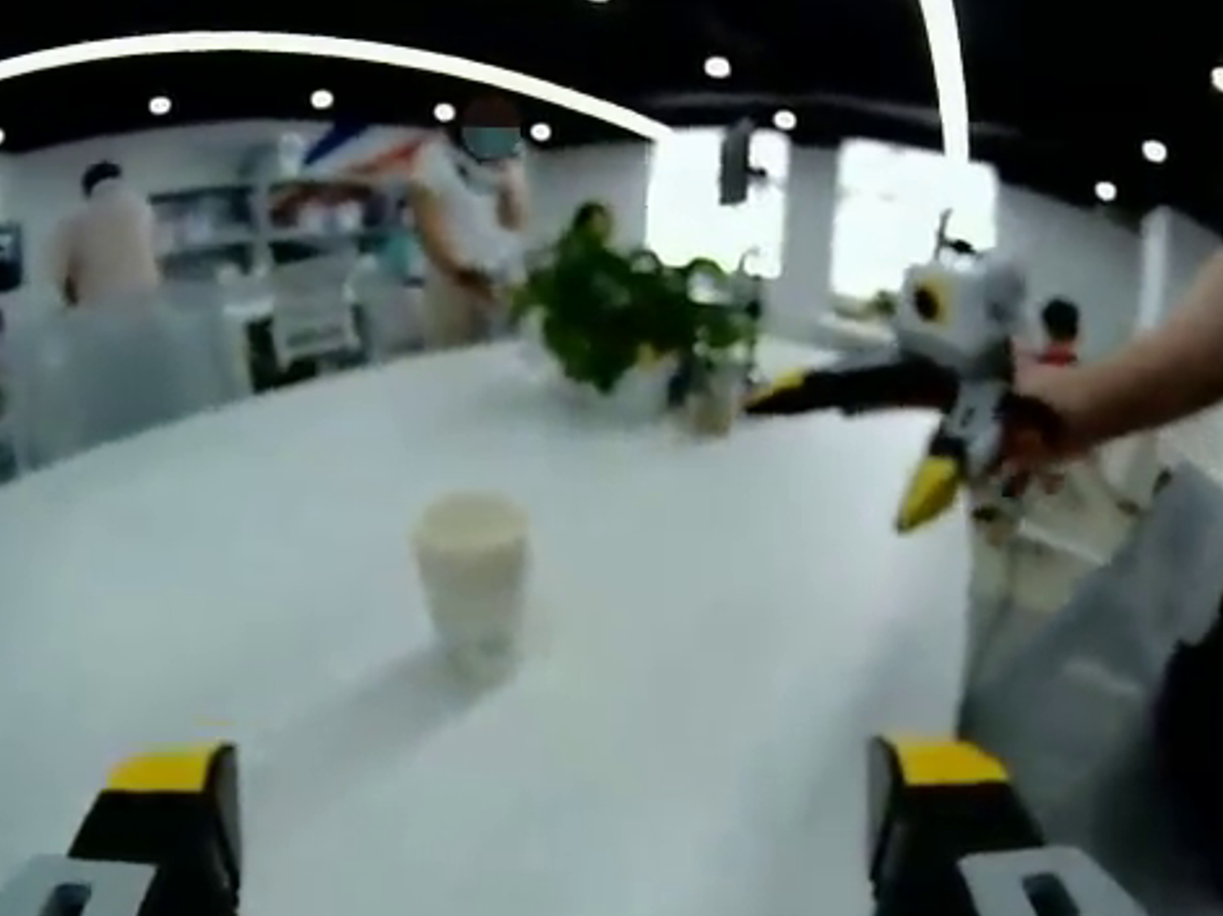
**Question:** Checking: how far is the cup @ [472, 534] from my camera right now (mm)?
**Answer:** The estimated depth of the cup @ [472, 534] from the camera is 324mm.

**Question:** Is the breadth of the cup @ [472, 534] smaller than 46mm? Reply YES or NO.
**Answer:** NO

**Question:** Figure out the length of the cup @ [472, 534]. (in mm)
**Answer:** Measured along its longest side, the cup @ [472, 534] is about 124mm.

